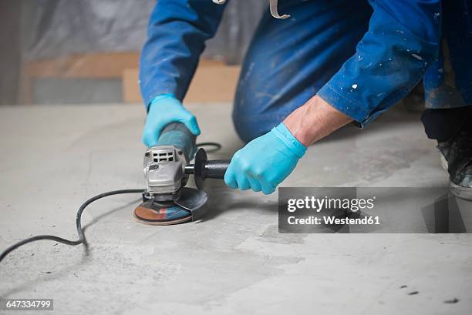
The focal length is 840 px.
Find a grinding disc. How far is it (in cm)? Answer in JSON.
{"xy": [171, 210], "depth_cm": 144.8}
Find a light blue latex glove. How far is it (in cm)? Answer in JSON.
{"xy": [264, 161], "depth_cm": 138.4}
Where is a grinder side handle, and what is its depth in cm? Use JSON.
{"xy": [207, 168], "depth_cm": 145.0}
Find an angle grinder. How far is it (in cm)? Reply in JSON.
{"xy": [176, 178], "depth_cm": 140.8}
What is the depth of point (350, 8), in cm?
179.6
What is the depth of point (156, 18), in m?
1.726
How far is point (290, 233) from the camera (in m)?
1.411
